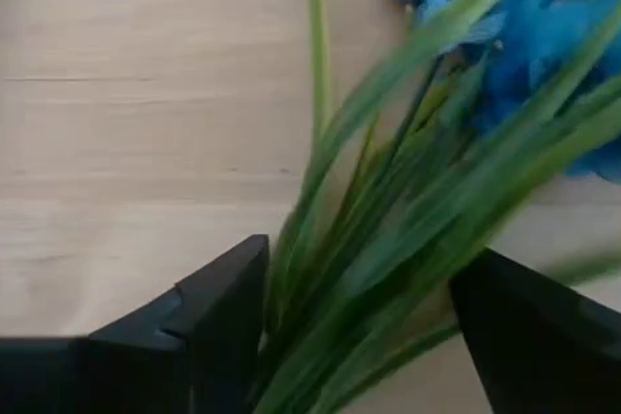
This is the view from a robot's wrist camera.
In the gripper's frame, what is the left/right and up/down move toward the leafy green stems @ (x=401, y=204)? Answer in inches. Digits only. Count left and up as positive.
[-0.3, 0.6]

